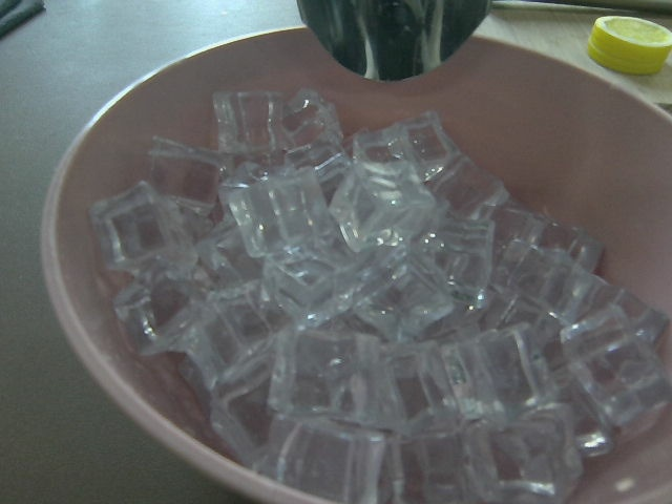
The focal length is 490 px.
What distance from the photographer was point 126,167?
0.169 m

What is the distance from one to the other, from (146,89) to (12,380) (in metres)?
0.130

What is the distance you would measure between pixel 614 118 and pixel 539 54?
0.041 metres

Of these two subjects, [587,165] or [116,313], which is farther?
[587,165]

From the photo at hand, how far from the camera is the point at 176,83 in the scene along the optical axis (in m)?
0.188

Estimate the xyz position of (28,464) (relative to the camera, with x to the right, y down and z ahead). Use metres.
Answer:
(-0.112, 0.076, 0.176)

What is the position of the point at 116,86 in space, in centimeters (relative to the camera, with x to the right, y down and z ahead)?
(-16.1, -12.3, 35.7)

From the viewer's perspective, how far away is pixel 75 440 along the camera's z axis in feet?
0.602

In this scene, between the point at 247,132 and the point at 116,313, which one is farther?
the point at 247,132

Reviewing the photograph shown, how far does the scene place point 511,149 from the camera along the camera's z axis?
22.5 centimetres

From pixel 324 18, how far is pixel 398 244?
0.097 metres

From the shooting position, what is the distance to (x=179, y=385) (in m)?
0.139

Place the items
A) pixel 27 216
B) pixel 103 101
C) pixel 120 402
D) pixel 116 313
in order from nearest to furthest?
pixel 120 402
pixel 116 313
pixel 27 216
pixel 103 101

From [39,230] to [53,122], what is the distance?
0.106m

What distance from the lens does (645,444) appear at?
0.416ft

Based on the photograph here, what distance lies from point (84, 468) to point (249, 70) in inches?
6.64

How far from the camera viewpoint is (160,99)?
183 mm

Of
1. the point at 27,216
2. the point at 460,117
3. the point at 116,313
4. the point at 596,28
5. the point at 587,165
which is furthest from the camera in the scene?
the point at 596,28

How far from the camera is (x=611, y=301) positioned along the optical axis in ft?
0.543

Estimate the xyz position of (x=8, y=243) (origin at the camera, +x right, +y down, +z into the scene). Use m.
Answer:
(-0.167, -0.006, 0.249)

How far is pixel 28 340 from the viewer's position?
211mm

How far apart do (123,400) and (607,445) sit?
0.407 ft

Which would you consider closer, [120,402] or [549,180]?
[120,402]
